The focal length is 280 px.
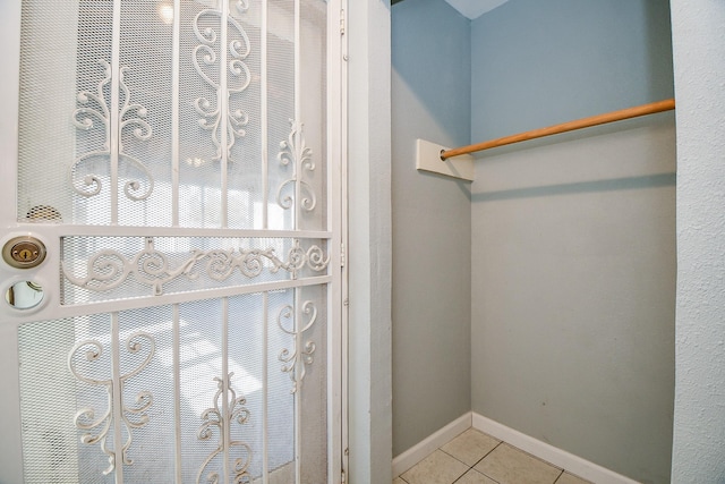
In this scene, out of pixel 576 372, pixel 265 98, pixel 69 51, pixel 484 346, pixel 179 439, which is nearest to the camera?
pixel 69 51

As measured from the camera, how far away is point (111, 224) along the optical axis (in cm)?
71

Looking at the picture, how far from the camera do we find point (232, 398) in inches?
35.4

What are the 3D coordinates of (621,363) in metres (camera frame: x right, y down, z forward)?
(1.14, 0.54, 1.24)

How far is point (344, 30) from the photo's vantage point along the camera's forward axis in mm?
1149

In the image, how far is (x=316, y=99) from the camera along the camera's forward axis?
111 centimetres

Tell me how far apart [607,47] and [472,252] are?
1.14 metres

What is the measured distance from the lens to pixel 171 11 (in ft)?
2.63

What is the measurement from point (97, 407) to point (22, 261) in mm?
396

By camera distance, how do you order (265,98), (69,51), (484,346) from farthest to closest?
(484,346) > (265,98) > (69,51)

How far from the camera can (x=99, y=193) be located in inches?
27.7

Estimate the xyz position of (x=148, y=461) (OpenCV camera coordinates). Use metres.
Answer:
(-0.59, 0.61, 0.78)

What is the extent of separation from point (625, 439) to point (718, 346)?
995 millimetres

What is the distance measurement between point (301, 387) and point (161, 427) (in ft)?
1.43

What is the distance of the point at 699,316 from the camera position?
0.61m

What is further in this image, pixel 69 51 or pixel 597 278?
pixel 597 278

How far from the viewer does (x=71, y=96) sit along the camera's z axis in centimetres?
68

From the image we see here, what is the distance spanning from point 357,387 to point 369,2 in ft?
5.07

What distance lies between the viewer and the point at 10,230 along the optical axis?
61 cm

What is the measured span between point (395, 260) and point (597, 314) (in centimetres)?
97

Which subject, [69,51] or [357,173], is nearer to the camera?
[69,51]

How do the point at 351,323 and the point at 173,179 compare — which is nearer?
the point at 173,179

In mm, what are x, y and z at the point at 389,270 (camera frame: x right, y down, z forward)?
(113, 120, 1192)
